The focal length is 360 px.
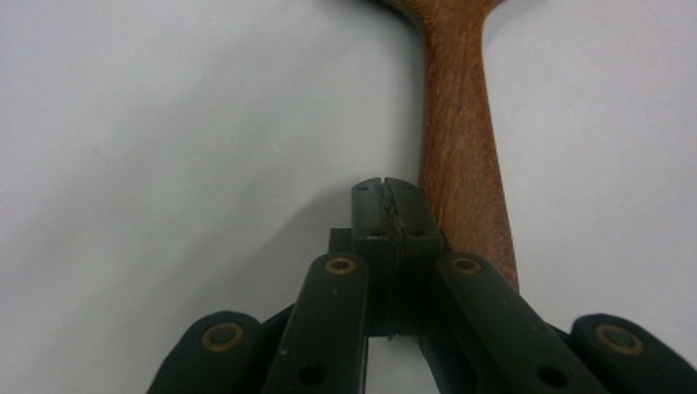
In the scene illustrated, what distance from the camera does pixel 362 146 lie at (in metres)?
0.112

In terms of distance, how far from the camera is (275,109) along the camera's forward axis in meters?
0.112

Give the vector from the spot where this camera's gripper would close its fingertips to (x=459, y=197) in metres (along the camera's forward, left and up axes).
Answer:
(-0.022, -0.018, 0.006)

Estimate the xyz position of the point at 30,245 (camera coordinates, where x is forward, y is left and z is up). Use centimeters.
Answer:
(10.8, 9.7, -1.5)

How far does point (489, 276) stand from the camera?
0.220 ft

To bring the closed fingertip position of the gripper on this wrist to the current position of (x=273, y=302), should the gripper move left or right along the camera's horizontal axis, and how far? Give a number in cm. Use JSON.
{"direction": "left", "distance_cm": 3.3}

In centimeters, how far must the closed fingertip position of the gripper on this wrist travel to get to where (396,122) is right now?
3.1

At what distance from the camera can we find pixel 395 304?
0.256 ft

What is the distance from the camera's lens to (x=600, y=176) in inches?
4.46

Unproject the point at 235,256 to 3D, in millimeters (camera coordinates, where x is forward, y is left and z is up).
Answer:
(110, 34, -19)

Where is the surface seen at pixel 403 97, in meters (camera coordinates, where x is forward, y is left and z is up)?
(0.113, -0.018, 0.031)

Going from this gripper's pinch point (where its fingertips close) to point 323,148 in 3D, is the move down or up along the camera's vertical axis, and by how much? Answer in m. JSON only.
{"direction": "up", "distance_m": 0.022}

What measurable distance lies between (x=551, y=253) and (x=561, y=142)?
0.036m

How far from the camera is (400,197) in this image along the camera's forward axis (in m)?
0.088

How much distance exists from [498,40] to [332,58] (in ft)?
0.177

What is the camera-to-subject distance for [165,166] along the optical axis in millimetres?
110

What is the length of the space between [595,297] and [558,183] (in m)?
0.038

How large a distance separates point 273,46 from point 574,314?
0.418 ft

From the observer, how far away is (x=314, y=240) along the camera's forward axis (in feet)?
0.362

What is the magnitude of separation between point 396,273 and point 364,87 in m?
0.063

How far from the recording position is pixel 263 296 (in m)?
0.109
